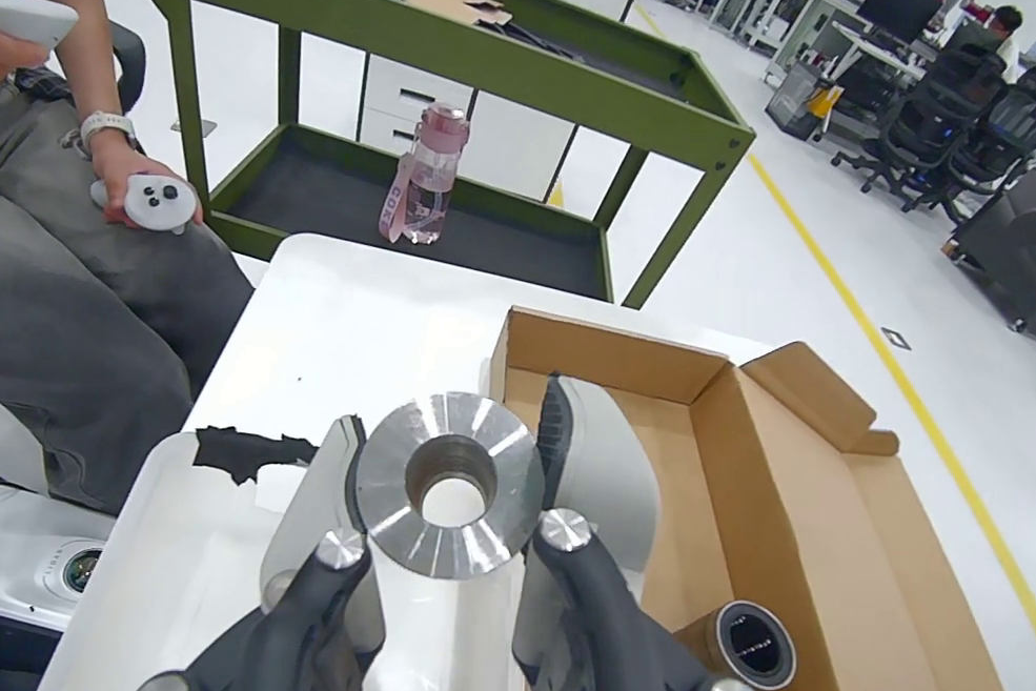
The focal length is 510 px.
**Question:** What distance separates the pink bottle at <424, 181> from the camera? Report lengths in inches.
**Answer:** The pink bottle at <424, 181> sits about 32.1 in away.

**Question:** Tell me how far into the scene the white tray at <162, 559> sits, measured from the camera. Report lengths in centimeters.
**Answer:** I'd estimate 31.1 cm.

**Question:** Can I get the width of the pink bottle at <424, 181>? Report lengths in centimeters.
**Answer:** I'd put it at 9.9 cm.

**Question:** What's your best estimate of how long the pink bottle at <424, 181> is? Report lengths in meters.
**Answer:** Around 0.227 m long.

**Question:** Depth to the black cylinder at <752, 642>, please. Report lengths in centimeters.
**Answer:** Around 30.0 cm.

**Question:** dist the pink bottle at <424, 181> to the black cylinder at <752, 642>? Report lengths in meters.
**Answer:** It comes to 0.777 m.

